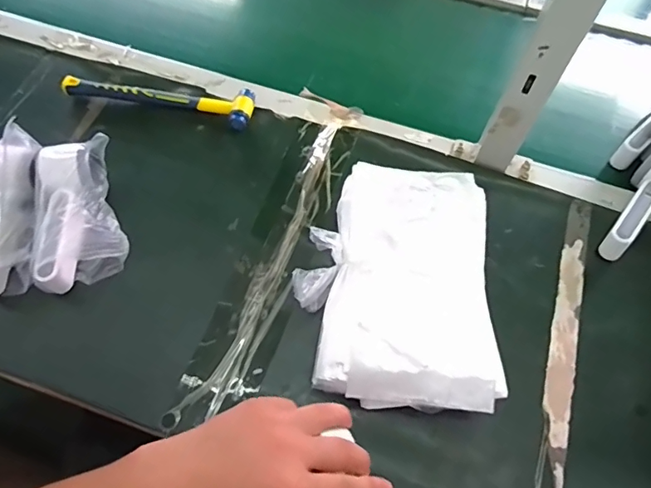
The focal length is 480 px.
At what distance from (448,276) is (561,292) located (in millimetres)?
145

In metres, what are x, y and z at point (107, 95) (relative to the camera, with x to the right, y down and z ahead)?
(-0.282, -0.192, 0.624)

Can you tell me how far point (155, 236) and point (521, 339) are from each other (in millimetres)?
411

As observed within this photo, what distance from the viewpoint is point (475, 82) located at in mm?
688

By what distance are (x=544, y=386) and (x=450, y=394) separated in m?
0.116

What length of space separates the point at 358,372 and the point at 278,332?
4.01 inches

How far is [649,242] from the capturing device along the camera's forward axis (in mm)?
574

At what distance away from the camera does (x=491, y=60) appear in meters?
0.706

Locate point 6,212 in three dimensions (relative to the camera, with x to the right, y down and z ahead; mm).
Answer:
(-335, -33, 505)

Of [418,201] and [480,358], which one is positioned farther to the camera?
[418,201]

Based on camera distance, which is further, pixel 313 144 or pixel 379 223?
pixel 313 144

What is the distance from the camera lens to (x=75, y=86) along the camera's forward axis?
624 mm

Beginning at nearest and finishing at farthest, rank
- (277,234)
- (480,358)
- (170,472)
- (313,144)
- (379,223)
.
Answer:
(170,472), (480,358), (379,223), (277,234), (313,144)

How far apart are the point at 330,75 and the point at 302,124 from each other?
0.098 meters

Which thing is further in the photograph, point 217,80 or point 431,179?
point 217,80

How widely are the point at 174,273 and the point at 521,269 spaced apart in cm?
38.3

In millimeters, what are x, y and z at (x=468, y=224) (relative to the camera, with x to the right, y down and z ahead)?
(150, -20, 505)

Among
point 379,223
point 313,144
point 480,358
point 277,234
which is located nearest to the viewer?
point 480,358

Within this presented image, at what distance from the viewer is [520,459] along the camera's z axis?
45.0cm

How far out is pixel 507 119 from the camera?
51.7 centimetres

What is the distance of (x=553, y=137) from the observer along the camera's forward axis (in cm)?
64.8

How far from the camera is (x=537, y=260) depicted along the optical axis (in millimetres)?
545

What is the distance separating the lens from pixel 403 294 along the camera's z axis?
47.2cm
